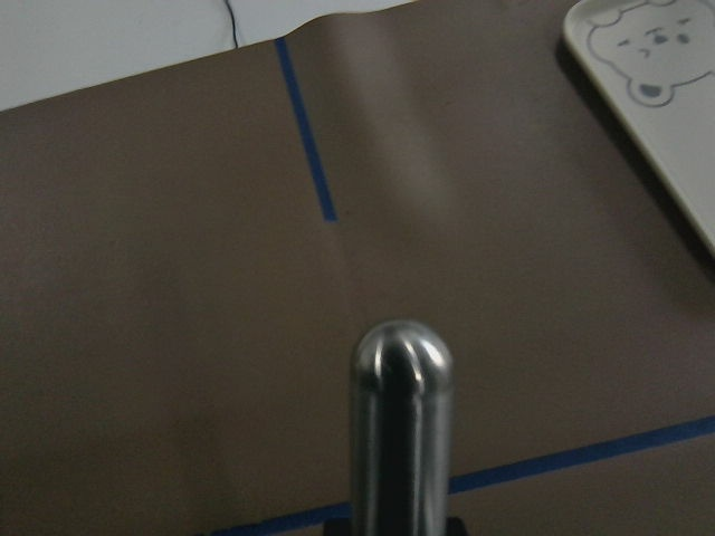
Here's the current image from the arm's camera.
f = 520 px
Give me the range from the camera to pixel (438,75).
Approx. 383 millimetres
Range to pixel (581,360)?
Approx. 320 millimetres
how far between pixel (438,75) and pixel (251,141)
Approx. 146 millimetres
